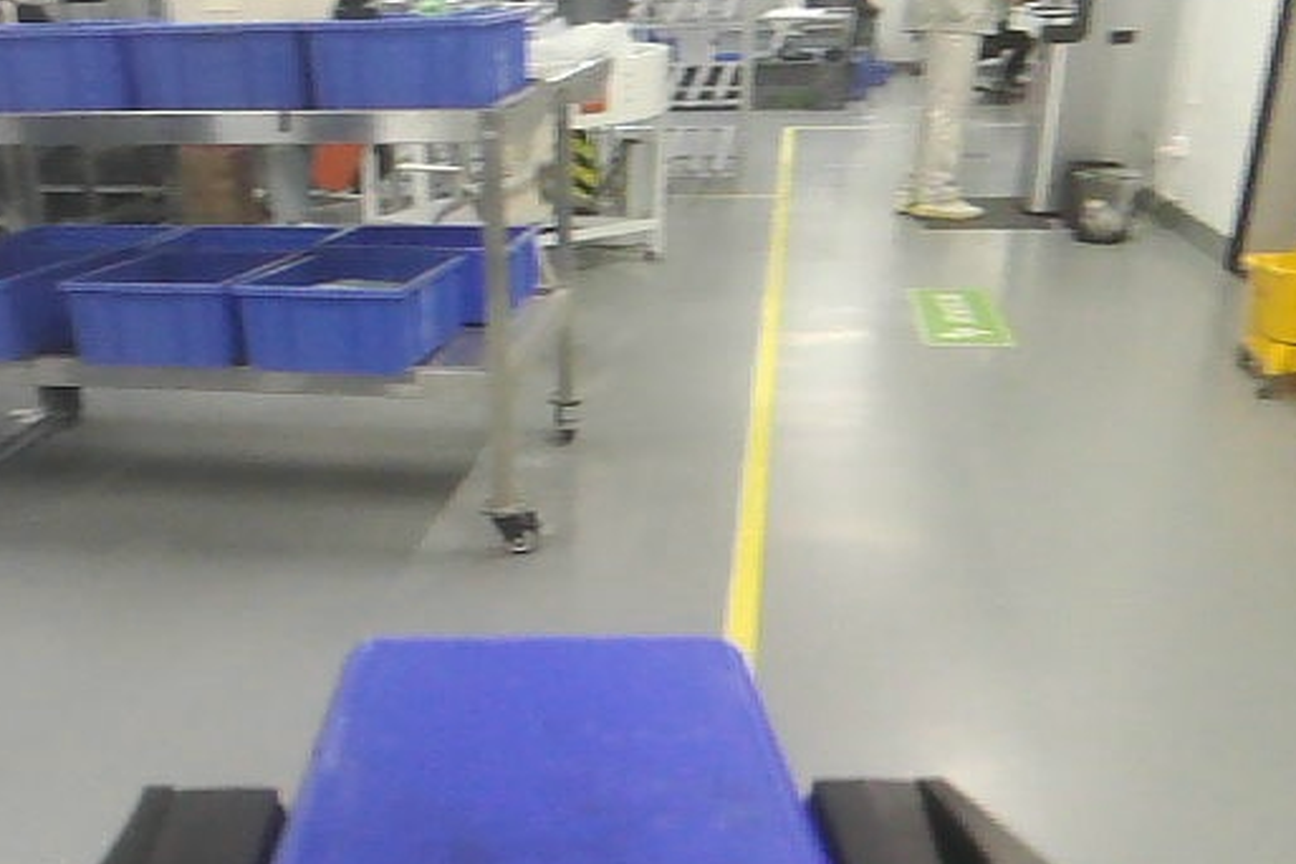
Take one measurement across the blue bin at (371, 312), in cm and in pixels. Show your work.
Actual size ≈ 44.5 cm
Opposite edges: (241, 312), (458, 312)
Size in the image = 458 - 241 = 217 px
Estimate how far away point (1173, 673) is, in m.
1.949
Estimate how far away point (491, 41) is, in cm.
222.6
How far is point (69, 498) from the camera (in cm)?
285.7
